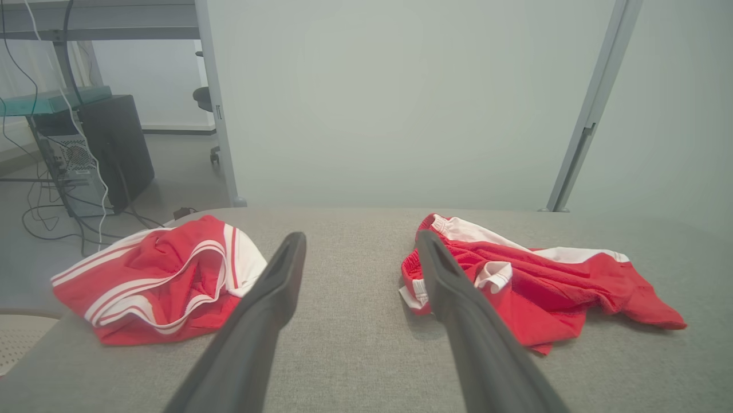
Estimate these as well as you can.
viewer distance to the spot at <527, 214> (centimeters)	53
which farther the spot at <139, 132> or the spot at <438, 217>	spot at <139, 132>
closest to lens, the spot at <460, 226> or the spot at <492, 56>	spot at <460, 226>
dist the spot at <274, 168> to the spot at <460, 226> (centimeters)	61
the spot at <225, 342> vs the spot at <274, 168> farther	spot at <274, 168>
